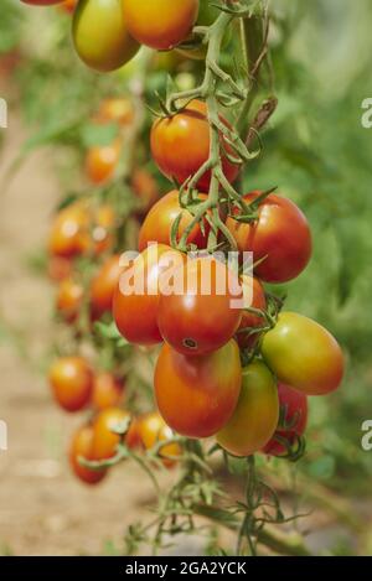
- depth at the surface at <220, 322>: 0.68 metres.
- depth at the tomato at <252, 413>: 0.73 metres.
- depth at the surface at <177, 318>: 0.68 metres.
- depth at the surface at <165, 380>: 0.71 metres.
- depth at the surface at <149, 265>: 0.72 metres.
